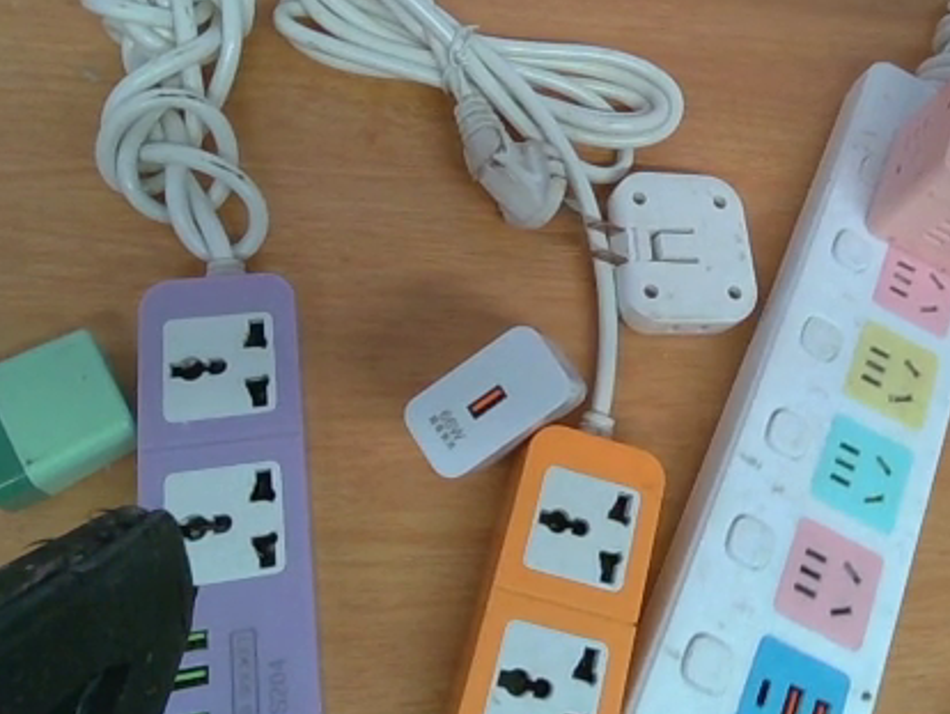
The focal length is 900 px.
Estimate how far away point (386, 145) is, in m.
0.37
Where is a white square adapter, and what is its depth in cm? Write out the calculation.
Location: (517, 384)
Edges: (420, 449), (564, 354)
Apparent span = sqrt((564 - 420)**2 + (449 - 354)**2) = 173 px
Real span ~ 5.3 cm
Distance = focal length * real span / apparent span = 900 * 5.3 / 173 = 27.6 cm
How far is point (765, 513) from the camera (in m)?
0.31
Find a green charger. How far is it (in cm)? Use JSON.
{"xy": [42, 418], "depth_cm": 27.2}
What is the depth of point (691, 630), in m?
0.29
